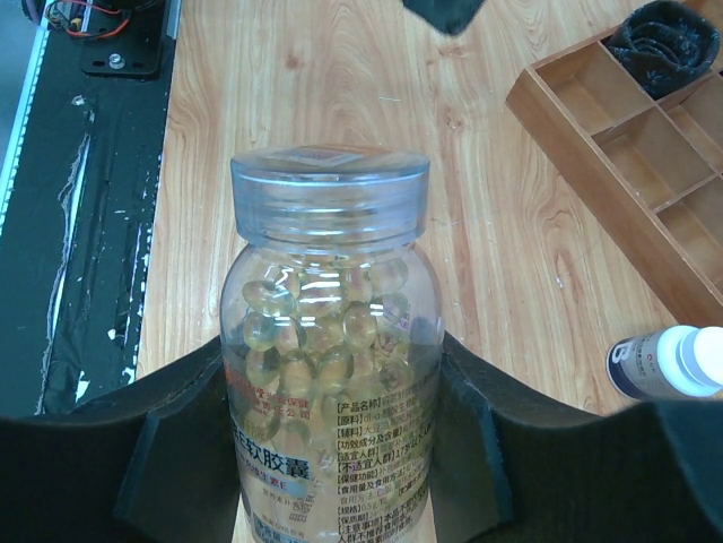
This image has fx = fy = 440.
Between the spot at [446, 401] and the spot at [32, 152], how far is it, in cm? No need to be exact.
43 cm.

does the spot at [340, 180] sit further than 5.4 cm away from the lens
Yes.

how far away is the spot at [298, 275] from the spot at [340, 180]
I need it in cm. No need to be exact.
2 cm.

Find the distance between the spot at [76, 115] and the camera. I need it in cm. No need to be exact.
39 cm.

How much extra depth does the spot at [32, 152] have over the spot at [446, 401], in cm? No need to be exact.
28 cm.

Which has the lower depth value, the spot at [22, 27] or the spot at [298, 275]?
The spot at [298, 275].

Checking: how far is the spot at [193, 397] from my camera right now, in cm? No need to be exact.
8 cm.

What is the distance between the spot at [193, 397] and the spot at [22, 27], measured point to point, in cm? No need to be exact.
51 cm.

